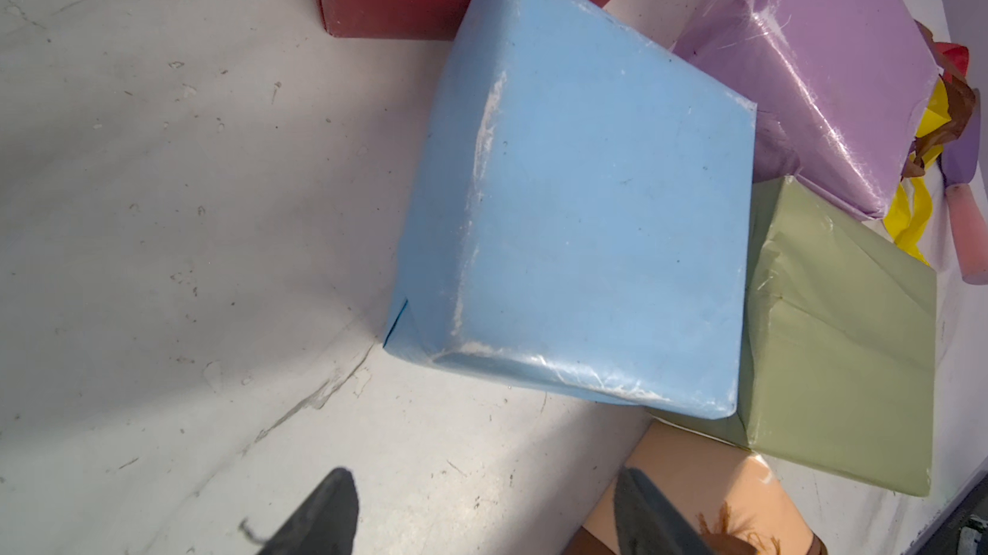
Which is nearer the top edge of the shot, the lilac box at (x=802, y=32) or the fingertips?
the lilac box at (x=802, y=32)
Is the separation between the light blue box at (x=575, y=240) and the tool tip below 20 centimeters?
yes
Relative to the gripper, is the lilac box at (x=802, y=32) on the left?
no
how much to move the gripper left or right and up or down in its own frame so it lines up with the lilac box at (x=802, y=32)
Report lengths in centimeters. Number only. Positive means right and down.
(15.5, -9.4)
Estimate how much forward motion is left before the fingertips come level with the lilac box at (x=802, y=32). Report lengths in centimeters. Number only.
16.6
